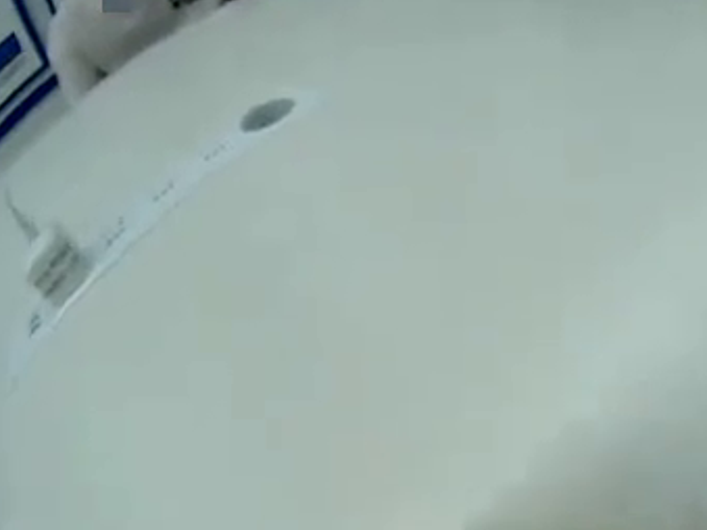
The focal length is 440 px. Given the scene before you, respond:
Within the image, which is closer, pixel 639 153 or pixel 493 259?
pixel 493 259

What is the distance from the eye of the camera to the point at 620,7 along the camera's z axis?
1.155 feet

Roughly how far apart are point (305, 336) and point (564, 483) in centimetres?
10.7

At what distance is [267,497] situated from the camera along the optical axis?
0.439ft

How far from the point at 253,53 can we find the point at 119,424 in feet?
1.248

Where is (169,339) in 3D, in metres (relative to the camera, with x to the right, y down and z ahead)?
(-0.087, 0.029, 0.193)

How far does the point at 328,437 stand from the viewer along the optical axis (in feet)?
0.464

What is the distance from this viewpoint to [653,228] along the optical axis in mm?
159

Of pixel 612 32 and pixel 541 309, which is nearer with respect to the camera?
pixel 541 309

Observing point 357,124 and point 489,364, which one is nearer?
point 489,364

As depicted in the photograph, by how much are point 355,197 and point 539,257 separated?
93 mm

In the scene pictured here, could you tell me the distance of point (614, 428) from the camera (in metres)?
0.114

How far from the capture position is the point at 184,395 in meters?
0.171

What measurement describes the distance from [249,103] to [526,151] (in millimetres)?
220

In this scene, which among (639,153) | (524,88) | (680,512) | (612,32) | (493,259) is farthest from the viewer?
(612,32)

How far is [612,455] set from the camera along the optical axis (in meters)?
0.109

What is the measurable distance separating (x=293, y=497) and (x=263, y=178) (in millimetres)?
173

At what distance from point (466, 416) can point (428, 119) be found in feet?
0.575

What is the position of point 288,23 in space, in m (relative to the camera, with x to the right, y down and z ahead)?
(-0.093, -0.285, 0.469)

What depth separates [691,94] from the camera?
8.81 inches

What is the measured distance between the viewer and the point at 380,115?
26.1 cm

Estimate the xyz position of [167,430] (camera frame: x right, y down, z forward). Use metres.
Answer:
(-0.080, 0.061, 0.163)

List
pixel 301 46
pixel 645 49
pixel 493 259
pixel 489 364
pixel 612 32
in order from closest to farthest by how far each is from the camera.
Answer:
1. pixel 489 364
2. pixel 493 259
3. pixel 645 49
4. pixel 612 32
5. pixel 301 46
